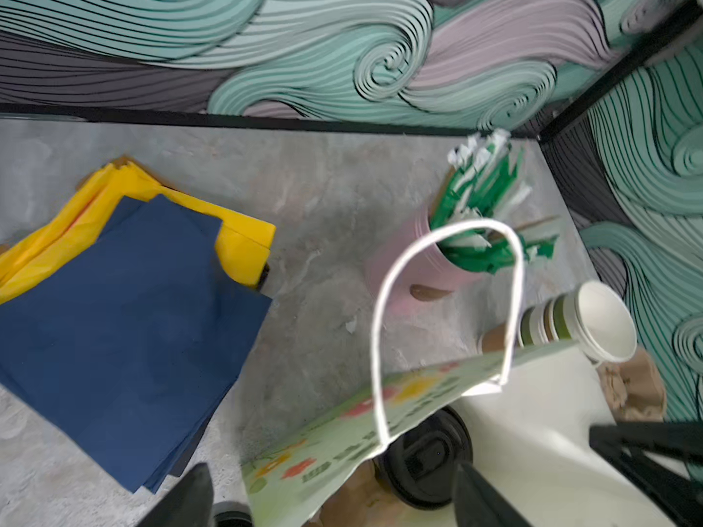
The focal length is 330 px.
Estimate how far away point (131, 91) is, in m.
0.45
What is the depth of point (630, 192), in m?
0.66
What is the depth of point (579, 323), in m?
0.36
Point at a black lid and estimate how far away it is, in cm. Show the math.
Position in the image: (416, 464)
Edges: (394, 493), (469, 435)
Apparent size = √((469 − 394)² + (493 − 435)²) = 95 px
Actual size ≈ 8.4 cm
Distance from the camera = focal length × actual size / apparent size = 330 × 8.4 / 95 = 29.2 cm
